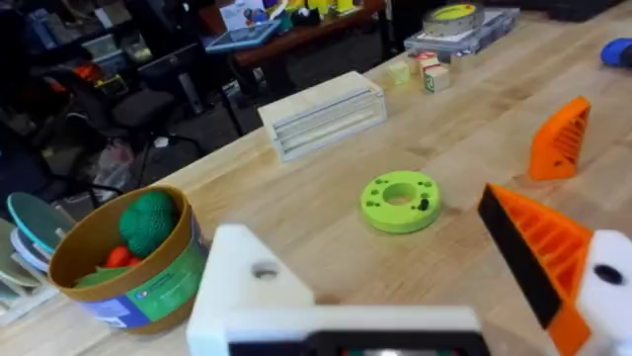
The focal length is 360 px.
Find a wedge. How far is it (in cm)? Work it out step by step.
Pixel: (559, 138)
Opposite edges: (548, 180), (565, 103)
Apparent span = √((565 − 548)² + (180 − 103)²) = 79 px
Actual span ≈ 8.3 cm
Distance = focal length × actual span / apparent span = 360 × 8.3 / 79 = 37.8 cm
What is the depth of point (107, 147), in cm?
268.4
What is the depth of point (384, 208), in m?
0.40
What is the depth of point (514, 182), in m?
0.40
